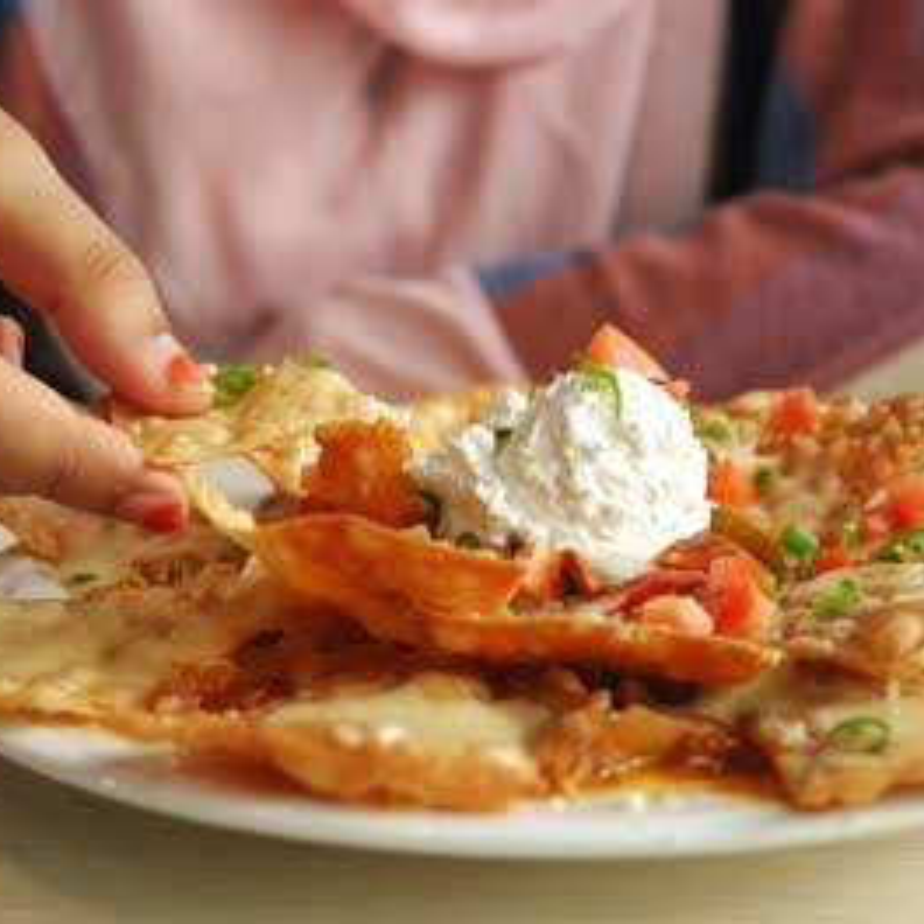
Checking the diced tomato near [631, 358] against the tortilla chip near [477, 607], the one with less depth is the tortilla chip.
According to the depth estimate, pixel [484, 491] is 680 mm from the camera.
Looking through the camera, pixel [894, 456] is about 779 mm away.
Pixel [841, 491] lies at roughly 776 mm from the camera.
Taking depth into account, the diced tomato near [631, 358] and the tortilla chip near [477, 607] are 119 mm apart.
